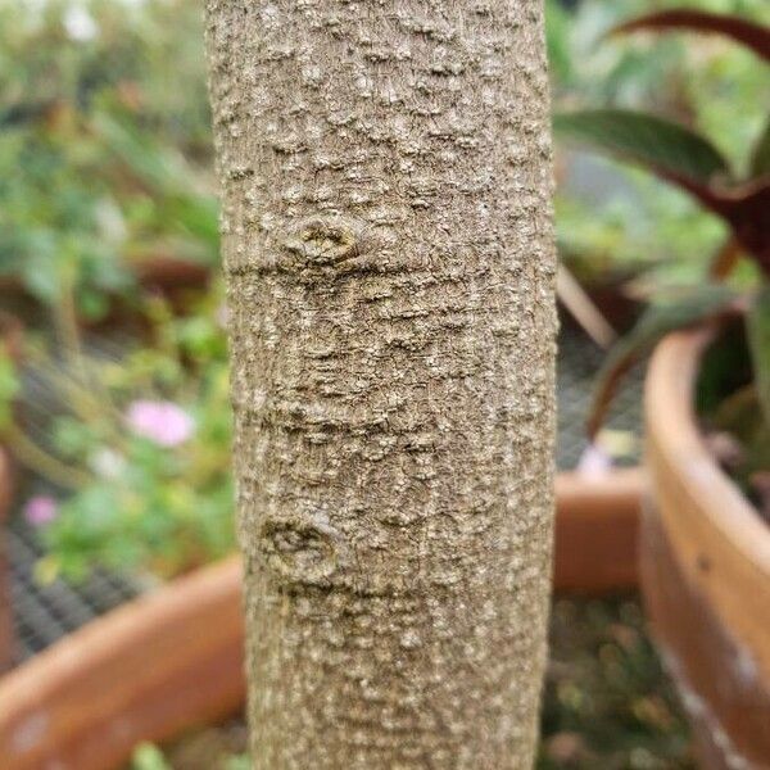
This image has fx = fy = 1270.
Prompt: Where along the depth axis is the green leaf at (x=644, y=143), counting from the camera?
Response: approximately 39.2 cm

